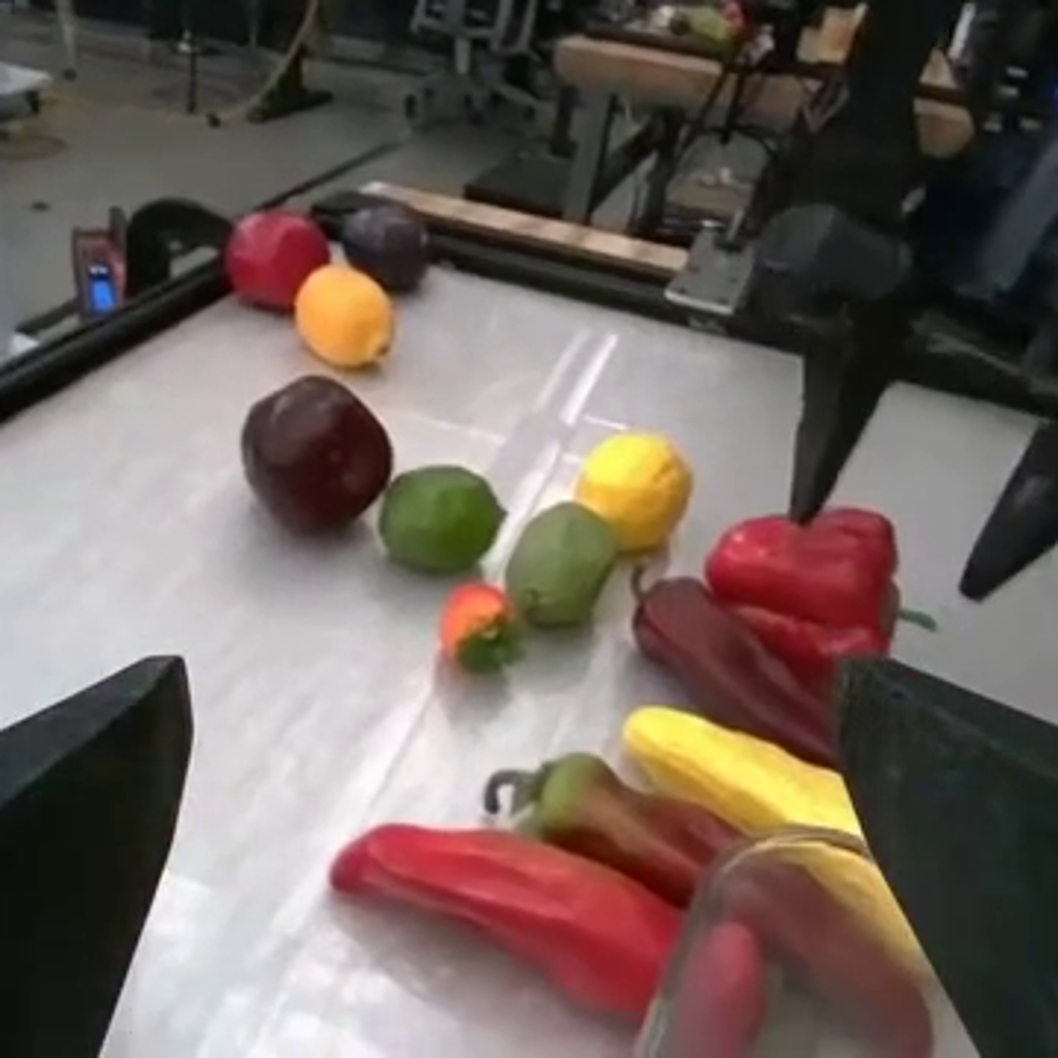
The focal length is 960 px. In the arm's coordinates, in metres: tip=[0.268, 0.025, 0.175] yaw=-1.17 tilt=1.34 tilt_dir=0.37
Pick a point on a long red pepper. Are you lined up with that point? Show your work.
Long red pepper: at (518, 891)
Where the gripper would land if lowered vertically: below the picture
Offset right in the picture ≈ 0.035 m
Offset up in the picture ≈ 0.086 m
Picture right, in the arm's axes = (cos(yaw), sin(yaw)) = (cos(-1.17), sin(-1.17)) = (0.390, -0.921)
Picture up, in the arm's axes = (-sin(yaw), cos(yaw)) = (0.921, 0.390)
Move = offset right × picture right + offset up × picture up = 0.035 × (0.390, -0.921) + 0.086 × (0.921, 0.390) = (0.093, 0.001) m
Goal = tip + move = (0.268, 0.025) + (0.093, 0.001) = (0.361, 0.026) m
Length of the move = √(0.093² + 0.001²) = 0.093 m
Lined up (within 0.02 m)? 0.093 ≥ 0.02, so no
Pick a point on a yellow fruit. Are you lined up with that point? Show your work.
Yellow fruit: at (639, 489)
Where the gripper would land if lowered vertically: below the picture
Offset right in the picture ≈ 0.106 m
Offset up in the picture ≈ 0.298 m
Picture right, in the arm's axes = (cos(yaw), sin(yaw)) = (cos(-1.17), sin(-1.17)) = (0.390, -0.921)
Picture up, in the arm's axes = (-sin(yaw), cos(yaw)) = (0.921, 0.390)
Move = offset right × picture right + offset up × picture up = 0.106 × (0.390, -0.921) + 0.298 × (0.921, 0.390) = (0.316, 0.019) m
Goal = tip + move = (0.268, 0.025) + (0.316, 0.019) = (0.584, 0.044) m
Length of the move = √(0.316² + 0.019²) = 0.317 m
Lined up (within 0.02 m)? 0.317 ≥ 0.02, so no
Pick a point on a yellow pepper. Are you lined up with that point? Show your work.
Yellow pepper: at (759, 786)
Where the gripper would land if lowered vertically: below the picture
Offset right in the picture ≈ 0.120 m
Offset up in the picture ≈ 0.134 m
Picture right, in the arm's axes = (cos(yaw), sin(yaw)) = (cos(-1.17), sin(-1.17)) = (0.390, -0.921)
Picture up, in the arm's axes = (-sin(yaw), cos(yaw)) = (0.921, 0.390)
Move = offset right × picture right + offset up × picture up = 0.120 × (0.390, -0.921) + 0.134 × (0.921, 0.390) = (0.170, -0.058) m
Goal = tip + move = (0.268, 0.025) + (0.170, -0.058) = (0.438, -0.033) m
Length of the move = √(0.170² + (-0.058)²) = 0.180 m
Lined up (within 0.02 m)? 0.180 ≥ 0.02, so no
